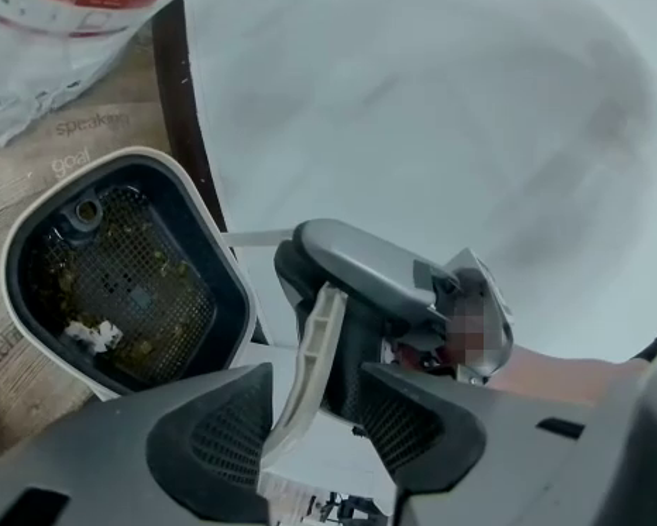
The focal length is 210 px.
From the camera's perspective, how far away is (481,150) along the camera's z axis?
9.49 inches

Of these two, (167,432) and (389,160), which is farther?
(389,160)

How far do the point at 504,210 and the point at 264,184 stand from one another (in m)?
0.377

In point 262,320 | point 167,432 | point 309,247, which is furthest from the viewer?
point 262,320

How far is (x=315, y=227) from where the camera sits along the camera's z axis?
111mm

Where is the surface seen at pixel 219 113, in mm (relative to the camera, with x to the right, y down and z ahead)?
(-176, -248, 282)

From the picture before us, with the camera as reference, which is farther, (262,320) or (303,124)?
(262,320)

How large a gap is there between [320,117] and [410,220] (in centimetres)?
19.8

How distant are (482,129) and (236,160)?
37.4cm

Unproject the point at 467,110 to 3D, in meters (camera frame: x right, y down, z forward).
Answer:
(0.187, -0.201, 0.222)

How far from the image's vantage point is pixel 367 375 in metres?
0.085

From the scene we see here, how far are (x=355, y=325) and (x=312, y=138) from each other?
273mm

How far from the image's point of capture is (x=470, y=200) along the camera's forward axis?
27.5 cm

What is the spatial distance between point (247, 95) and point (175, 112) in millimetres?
152

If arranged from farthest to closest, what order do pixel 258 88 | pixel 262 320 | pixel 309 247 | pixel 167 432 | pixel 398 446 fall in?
pixel 262 320 → pixel 258 88 → pixel 309 247 → pixel 398 446 → pixel 167 432

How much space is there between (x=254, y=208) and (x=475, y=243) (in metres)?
0.369

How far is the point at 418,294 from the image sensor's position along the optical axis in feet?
0.356

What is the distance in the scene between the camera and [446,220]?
11.62 inches

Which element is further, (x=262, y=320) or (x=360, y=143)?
(x=262, y=320)

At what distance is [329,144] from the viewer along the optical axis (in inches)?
11.11

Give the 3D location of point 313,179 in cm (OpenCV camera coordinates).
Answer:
(-2.2, -12.7, 31.1)

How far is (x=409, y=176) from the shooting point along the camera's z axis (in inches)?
11.01

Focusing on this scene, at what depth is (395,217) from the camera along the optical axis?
310 millimetres
